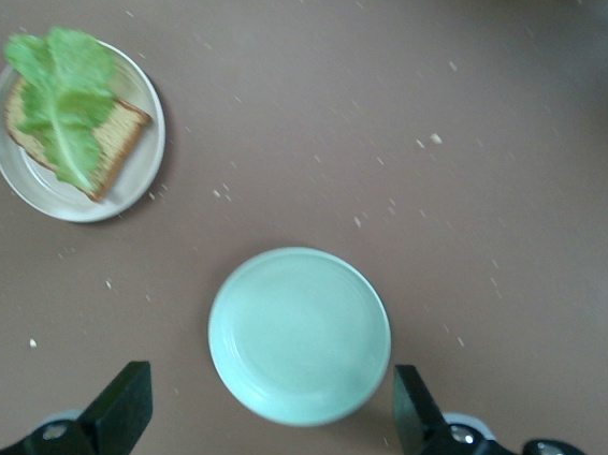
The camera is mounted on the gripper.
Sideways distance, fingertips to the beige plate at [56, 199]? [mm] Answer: 265 mm to the left, roughly.
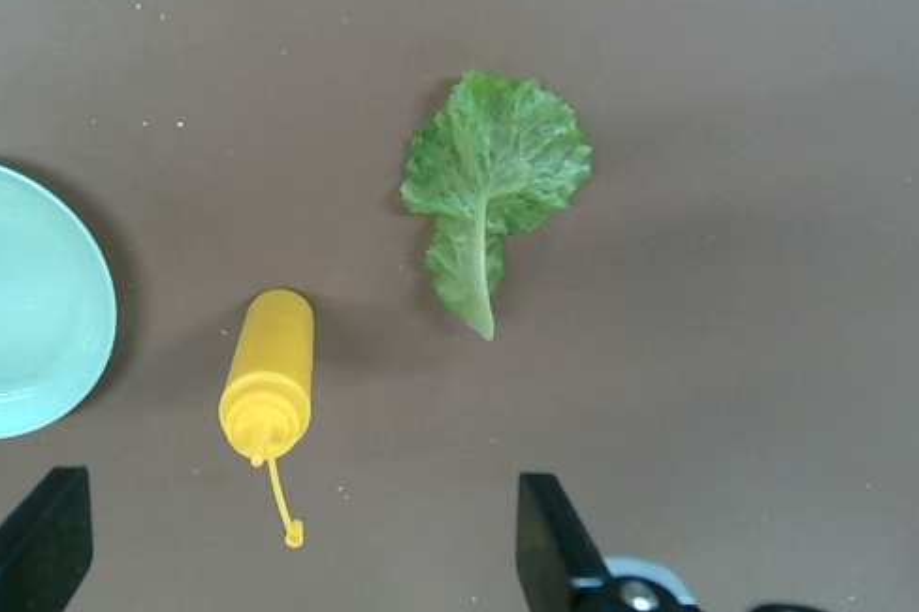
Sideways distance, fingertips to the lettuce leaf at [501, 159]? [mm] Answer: 106 mm to the right, roughly.
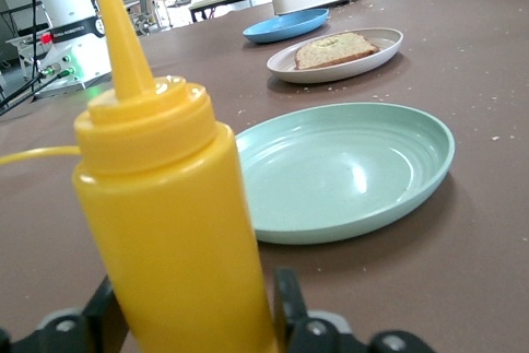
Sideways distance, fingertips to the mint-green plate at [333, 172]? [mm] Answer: 94 mm to the right, roughly.
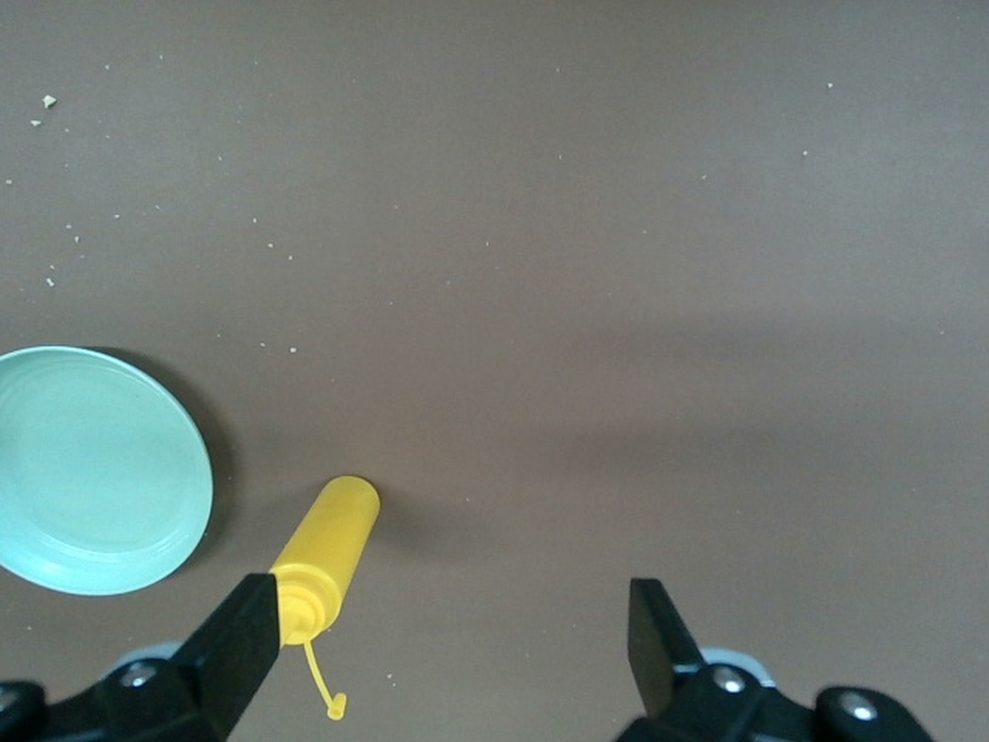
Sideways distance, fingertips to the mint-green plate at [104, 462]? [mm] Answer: 292 mm to the left, roughly.
